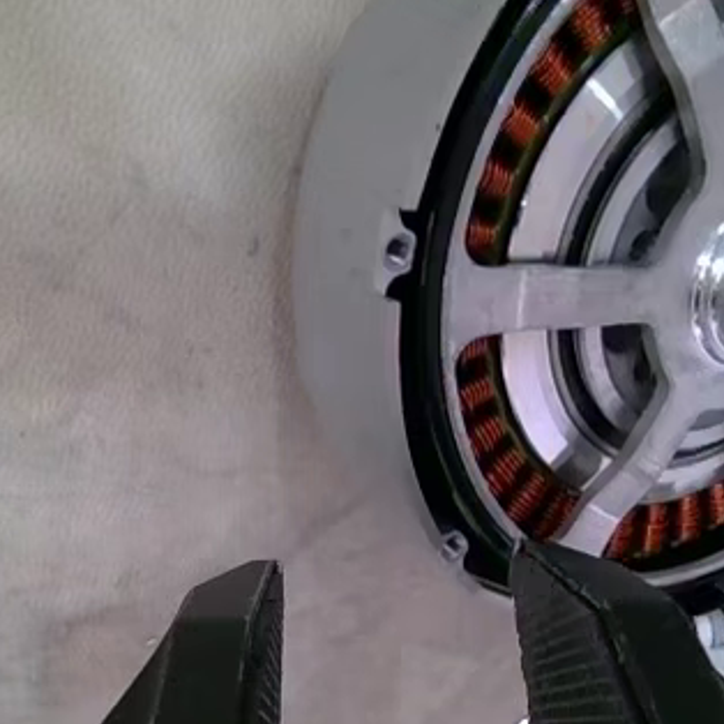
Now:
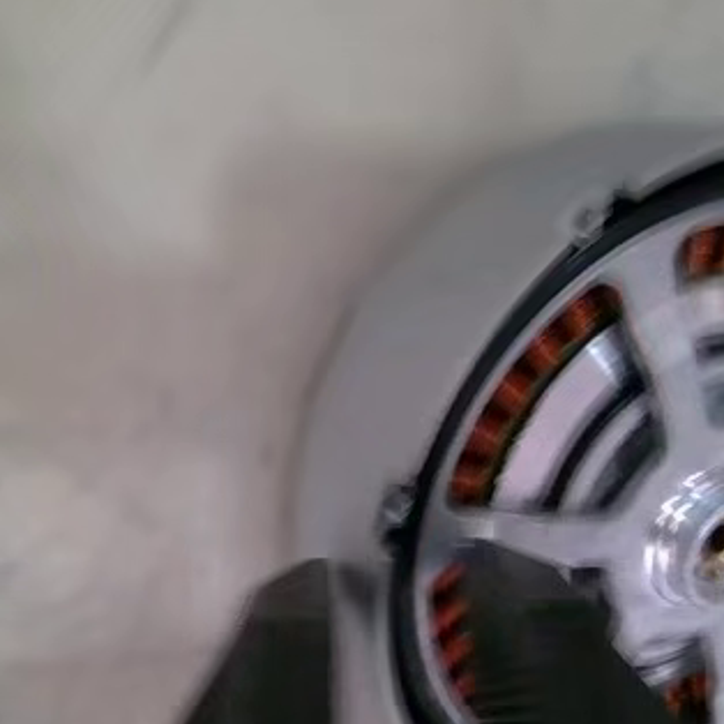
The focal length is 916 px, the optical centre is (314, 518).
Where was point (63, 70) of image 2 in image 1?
out of view
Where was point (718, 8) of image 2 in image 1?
out of view
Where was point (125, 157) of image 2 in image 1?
out of view
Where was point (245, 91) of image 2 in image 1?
out of view
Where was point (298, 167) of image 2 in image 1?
out of view
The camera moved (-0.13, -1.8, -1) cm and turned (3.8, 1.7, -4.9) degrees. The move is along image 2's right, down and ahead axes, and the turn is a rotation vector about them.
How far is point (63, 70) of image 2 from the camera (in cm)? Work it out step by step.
Same point in image 1: out of view, so can't triangulate
Depth ≈ 9.2 cm
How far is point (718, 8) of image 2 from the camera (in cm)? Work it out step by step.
Same point in image 1: out of view, so can't triangulate
Depth ≈ 12.1 cm
